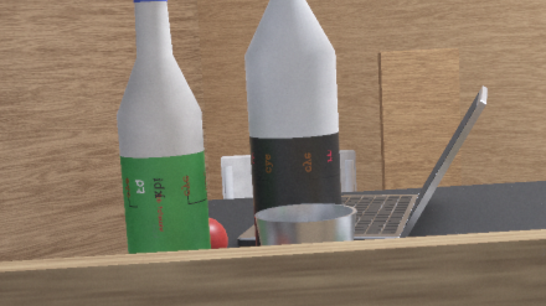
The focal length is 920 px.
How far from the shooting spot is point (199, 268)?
15.40 inches

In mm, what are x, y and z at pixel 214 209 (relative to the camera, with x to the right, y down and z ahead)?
(-90, 87, 1398)

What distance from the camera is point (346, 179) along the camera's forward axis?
2.86m

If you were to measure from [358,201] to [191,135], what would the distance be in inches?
21.76

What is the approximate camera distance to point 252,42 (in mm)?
883

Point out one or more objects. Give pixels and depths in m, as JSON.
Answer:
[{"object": "bottle", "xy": [292, 103], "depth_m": 0.858}]

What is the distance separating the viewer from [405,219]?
1176mm

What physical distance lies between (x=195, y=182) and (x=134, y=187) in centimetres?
5.4

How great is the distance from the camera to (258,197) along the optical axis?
0.89m

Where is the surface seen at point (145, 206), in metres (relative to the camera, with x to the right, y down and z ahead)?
(-0.112, 0.047, 0.813)

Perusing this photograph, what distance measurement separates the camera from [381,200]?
1.33 m

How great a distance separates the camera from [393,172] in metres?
2.53

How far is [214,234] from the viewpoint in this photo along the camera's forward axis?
3.302 ft
